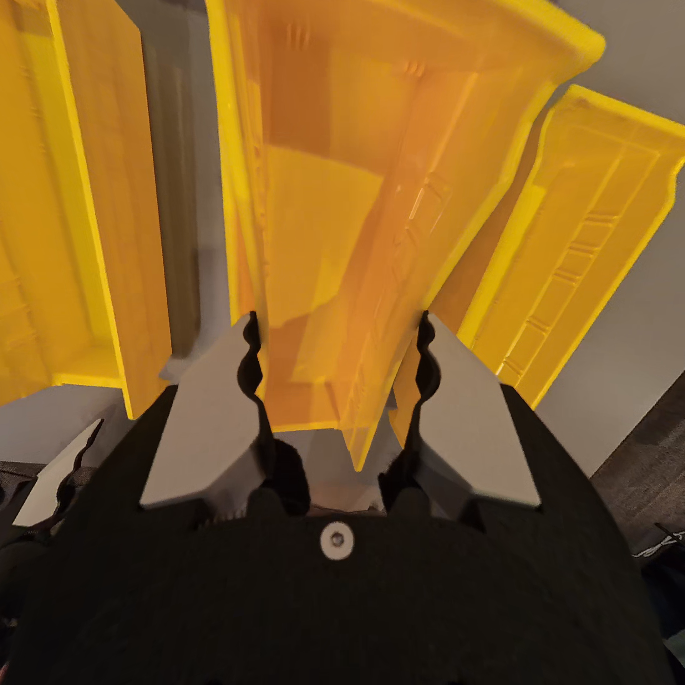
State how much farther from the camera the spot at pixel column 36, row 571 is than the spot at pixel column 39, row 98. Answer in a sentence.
The range offset of the spot at pixel column 36, row 571 beyond the spot at pixel column 39, row 98 is 4.5 centimeters.

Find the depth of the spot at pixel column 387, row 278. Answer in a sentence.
The camera's distance to the spot at pixel column 387, row 278 comes out to 19.9 centimeters.

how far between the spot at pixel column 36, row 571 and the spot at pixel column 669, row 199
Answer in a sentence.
A string stretched from the spot at pixel column 36, row 571 to the spot at pixel column 669, row 199 would measure 57.9 centimeters.

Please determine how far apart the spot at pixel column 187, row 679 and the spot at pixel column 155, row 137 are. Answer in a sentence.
A string stretched from the spot at pixel column 187, row 679 to the spot at pixel column 155, row 137 would measure 31.4 centimeters.

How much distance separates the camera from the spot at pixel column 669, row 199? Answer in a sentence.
From where the picture was taken, the spot at pixel column 669, row 199 is about 18.9 centimeters away.

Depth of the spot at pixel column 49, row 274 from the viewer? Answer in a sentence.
The spot at pixel column 49, row 274 appears at a camera distance of 24.6 centimeters.

